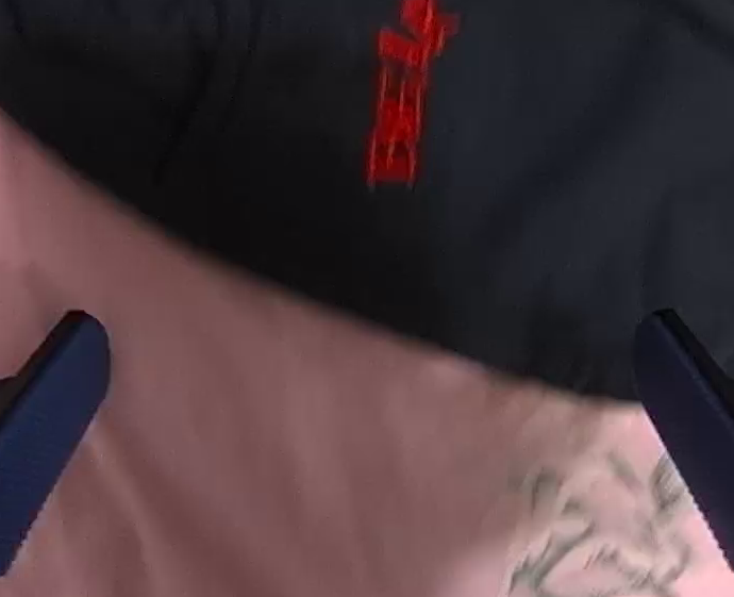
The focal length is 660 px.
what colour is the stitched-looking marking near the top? it's bright red.
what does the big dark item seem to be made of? it looks like it's made of fabric.
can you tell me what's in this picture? a close-up between two gripper fingers shows a dark piece of cloth with a red mark on it, lying over a pinkish surface with a greenish pattern in the bottom right corner.
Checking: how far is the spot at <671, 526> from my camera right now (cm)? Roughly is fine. Estimated at 17 cm.
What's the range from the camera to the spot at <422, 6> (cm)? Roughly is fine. The spot at <422, 6> sits about 15 cm away.
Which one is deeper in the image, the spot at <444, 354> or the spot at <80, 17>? The spot at <444, 354>, I'd say.
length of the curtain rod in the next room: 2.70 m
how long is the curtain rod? the curtain rod is 2.70 m long.
